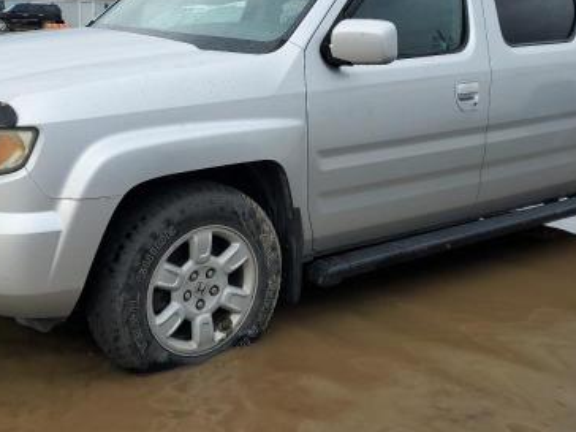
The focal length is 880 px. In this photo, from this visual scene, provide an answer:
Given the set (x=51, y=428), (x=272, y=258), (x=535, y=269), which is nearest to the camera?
(x=51, y=428)

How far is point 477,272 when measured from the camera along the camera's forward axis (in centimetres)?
490

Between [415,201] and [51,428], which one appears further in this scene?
[415,201]

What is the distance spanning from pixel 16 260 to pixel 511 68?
8.70 feet

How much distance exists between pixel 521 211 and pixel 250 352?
1912 millimetres

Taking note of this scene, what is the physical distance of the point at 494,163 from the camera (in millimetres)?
4453

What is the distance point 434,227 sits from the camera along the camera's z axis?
439 centimetres

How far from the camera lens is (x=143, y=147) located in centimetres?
314

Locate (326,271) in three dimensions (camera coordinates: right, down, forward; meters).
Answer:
(0.17, 0.24, 3.80)

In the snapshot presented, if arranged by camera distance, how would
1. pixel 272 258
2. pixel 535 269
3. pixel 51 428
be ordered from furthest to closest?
pixel 535 269 > pixel 272 258 > pixel 51 428

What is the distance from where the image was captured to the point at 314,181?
371 cm

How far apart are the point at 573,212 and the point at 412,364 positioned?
6.01 feet

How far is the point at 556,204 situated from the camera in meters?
4.98

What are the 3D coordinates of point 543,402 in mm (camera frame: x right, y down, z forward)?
(954, 695, 3321)

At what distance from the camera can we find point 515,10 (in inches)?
180

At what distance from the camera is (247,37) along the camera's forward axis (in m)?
3.76

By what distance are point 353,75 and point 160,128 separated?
3.17 ft

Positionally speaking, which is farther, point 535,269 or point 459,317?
point 535,269

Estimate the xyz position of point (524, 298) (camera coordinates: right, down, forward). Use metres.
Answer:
(1.21, 0.42, 4.51)

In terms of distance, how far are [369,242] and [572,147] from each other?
1521 mm

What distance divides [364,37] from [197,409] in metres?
1.56

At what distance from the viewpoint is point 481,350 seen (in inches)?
150

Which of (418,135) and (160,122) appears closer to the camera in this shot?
(160,122)
